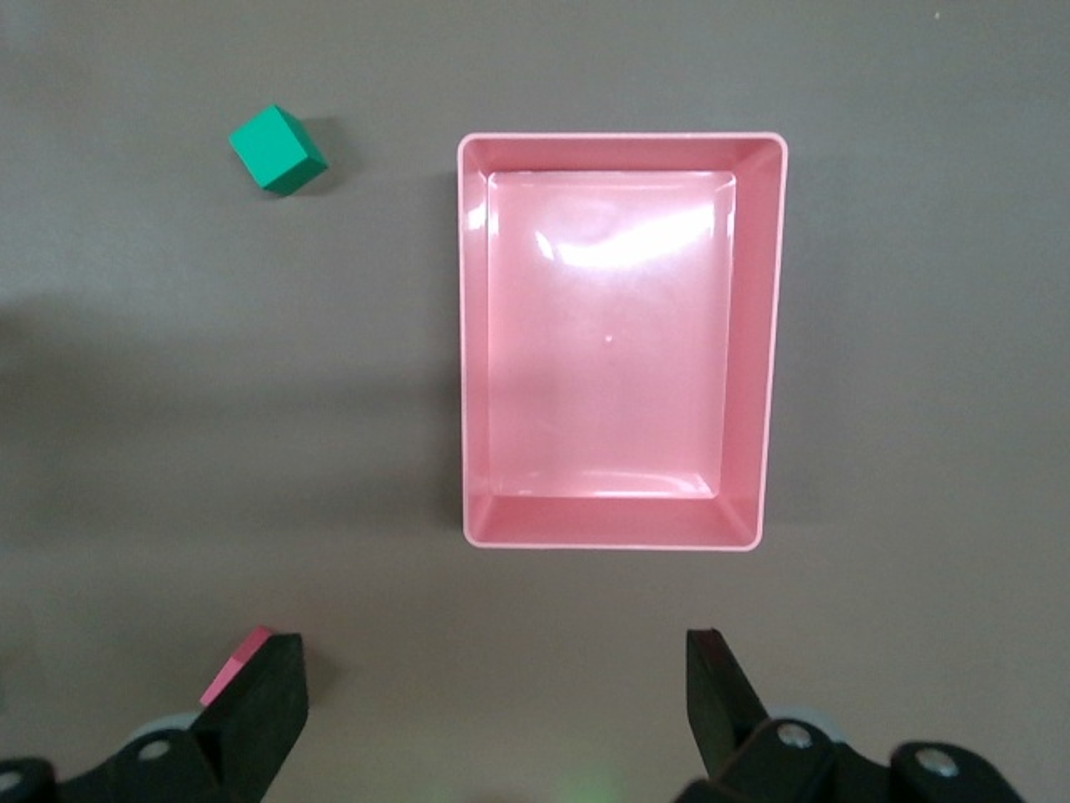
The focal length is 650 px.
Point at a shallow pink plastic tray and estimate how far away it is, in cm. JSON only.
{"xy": [622, 251], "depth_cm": 57.7}
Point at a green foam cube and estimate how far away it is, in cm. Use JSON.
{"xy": [273, 143], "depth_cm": 52.3}
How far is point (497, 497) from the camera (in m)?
0.62
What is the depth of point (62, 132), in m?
0.58
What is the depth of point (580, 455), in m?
0.62
